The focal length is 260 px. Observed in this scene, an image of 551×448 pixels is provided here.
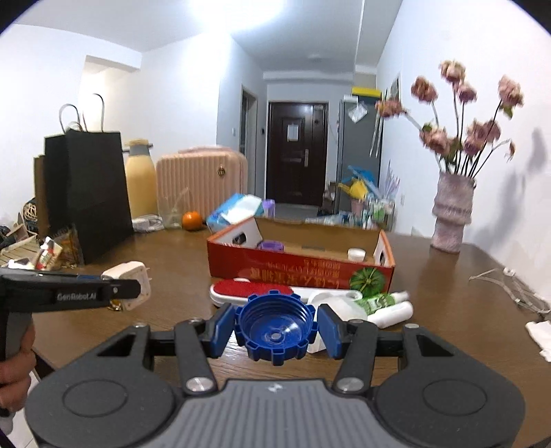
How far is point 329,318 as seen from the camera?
111 mm

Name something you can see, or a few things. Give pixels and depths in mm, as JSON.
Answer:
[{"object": "blue screw cap", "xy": [275, 327], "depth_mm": 145}, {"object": "box", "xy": [299, 269], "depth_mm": 424}, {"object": "table", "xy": [447, 293], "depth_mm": 432}, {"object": "vase", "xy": [451, 214], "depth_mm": 627}]

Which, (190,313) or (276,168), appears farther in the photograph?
(276,168)

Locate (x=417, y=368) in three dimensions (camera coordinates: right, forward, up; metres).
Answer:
(0.039, 0.057, -0.033)

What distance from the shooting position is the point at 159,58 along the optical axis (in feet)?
8.45

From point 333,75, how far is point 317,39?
4.728ft

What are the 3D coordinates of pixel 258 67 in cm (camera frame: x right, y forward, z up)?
(-33.6, 379.7, 329.9)

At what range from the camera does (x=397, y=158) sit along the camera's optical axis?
2.13m

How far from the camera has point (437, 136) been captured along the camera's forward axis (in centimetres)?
48.5

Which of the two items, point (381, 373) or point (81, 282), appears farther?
point (381, 373)

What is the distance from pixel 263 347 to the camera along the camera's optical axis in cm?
12.1

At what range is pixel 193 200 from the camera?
805mm

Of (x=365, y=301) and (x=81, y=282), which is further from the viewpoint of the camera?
(x=365, y=301)

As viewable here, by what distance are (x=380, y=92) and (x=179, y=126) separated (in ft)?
8.73

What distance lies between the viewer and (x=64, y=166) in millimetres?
414

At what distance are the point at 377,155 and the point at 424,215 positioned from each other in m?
1.83

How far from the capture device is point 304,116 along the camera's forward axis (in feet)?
14.96

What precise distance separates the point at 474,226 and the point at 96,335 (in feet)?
3.86
